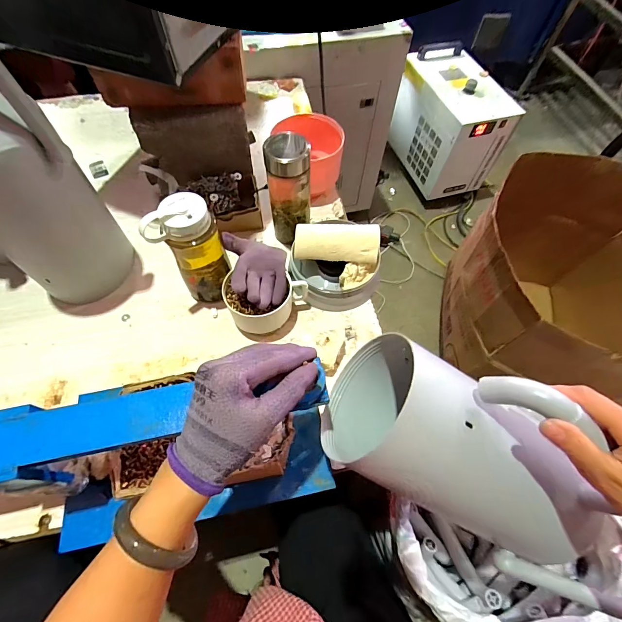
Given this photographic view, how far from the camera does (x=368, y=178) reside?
1372 millimetres

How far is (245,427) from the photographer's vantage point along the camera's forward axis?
25.9 centimetres

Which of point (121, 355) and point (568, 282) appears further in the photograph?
point (568, 282)

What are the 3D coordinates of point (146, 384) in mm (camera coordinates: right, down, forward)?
(-228, 102, 467)

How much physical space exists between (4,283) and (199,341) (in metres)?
0.380

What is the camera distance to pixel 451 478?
0.316 m

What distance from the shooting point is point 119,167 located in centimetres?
77.7

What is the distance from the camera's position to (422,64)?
1457 mm

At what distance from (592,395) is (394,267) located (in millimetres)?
1241

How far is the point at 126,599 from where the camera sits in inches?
9.53

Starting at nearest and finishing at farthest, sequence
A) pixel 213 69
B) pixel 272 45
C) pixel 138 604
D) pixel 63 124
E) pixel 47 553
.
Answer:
1. pixel 138 604
2. pixel 47 553
3. pixel 213 69
4. pixel 63 124
5. pixel 272 45

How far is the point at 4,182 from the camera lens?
1.285ft

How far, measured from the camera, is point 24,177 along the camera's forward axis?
403mm

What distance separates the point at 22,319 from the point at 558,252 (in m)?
1.702

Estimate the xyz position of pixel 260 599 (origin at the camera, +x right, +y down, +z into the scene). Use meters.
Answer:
(-0.075, 0.428, 0.499)

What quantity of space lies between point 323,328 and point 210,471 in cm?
35.6

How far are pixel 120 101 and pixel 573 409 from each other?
739mm

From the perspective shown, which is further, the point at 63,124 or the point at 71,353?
the point at 63,124

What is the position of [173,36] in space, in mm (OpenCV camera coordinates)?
(-166, -332, 408)

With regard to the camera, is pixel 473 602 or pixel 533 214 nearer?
pixel 473 602

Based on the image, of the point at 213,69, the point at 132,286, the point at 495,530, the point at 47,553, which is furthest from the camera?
the point at 132,286

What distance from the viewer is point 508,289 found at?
0.802 meters

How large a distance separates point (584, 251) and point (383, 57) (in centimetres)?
98.8
